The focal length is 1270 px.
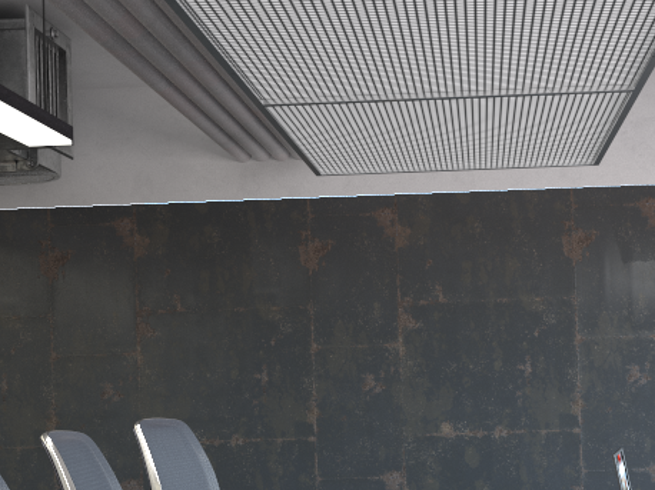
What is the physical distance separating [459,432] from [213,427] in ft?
5.52

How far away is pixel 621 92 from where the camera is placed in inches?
176

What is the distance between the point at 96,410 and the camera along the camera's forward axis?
8.81 m

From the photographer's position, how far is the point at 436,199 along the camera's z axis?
8.67m

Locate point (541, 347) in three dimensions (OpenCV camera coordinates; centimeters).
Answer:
(145, 70, 848)

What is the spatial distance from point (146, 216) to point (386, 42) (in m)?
5.27

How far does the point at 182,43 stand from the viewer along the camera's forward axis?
5781 mm

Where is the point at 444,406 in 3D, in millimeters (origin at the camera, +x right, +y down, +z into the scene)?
(789, 1096, 8527)

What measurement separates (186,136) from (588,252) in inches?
113

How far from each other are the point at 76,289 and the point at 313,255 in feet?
5.43

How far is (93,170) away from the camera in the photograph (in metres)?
8.98

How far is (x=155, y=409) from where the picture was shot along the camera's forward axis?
876 cm

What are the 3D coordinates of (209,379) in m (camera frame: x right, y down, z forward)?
(-0.80, 0.92, 8.73)

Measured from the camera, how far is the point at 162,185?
29.2ft

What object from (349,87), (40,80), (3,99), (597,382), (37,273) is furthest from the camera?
(37,273)

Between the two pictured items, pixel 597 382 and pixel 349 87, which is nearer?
pixel 349 87

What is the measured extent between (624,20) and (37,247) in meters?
6.08

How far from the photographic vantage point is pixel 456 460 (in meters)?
8.48

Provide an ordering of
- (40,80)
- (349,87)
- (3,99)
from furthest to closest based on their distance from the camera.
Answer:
1. (40,80)
2. (3,99)
3. (349,87)

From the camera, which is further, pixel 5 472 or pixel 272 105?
pixel 5 472

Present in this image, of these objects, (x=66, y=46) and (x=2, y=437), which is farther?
(x=2, y=437)

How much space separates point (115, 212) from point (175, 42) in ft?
11.1

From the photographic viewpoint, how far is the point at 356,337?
8638 millimetres
